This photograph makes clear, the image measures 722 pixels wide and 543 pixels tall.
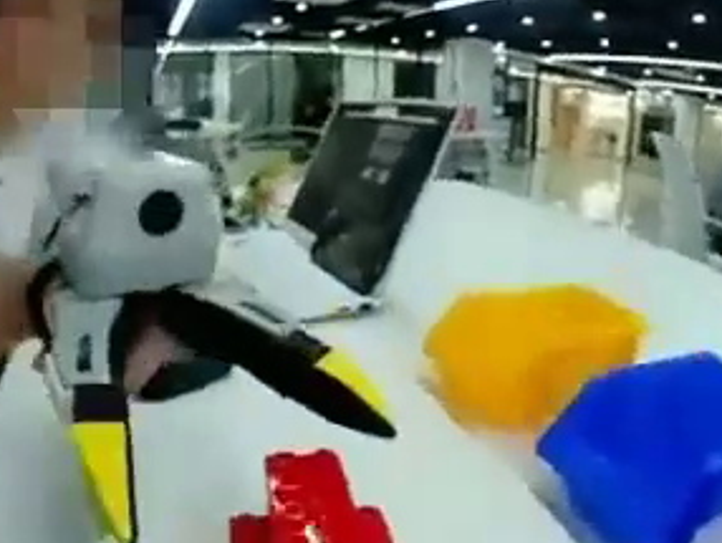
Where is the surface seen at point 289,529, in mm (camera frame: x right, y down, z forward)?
(-24, 89, 168)

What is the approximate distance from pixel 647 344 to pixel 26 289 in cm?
61.2

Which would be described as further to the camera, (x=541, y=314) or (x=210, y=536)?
(x=541, y=314)

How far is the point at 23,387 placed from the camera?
1.337ft

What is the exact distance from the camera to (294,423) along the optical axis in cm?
39.2

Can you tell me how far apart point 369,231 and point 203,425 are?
327 millimetres

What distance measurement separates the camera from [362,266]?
0.62 metres

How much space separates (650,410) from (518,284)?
0.40m

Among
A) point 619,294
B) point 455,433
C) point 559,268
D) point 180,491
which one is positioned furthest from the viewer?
point 559,268

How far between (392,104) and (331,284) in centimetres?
26.2

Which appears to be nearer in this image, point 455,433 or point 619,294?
point 455,433

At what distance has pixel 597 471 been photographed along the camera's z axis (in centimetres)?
28.4

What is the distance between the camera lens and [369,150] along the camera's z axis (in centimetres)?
70.5

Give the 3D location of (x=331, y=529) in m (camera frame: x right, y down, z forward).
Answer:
(-0.010, 0.089, 0.170)

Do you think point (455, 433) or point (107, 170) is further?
point (455, 433)

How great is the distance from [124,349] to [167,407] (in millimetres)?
208

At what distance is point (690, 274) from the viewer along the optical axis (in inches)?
34.31

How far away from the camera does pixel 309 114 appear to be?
523.9 centimetres

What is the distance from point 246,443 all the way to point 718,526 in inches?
13.70

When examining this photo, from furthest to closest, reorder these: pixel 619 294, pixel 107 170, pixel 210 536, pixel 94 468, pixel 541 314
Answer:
1. pixel 619 294
2. pixel 541 314
3. pixel 210 536
4. pixel 107 170
5. pixel 94 468

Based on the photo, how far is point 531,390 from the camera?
0.38 meters

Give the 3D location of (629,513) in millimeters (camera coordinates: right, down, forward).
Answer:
(155, 133, 252)

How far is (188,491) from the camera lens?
0.31m
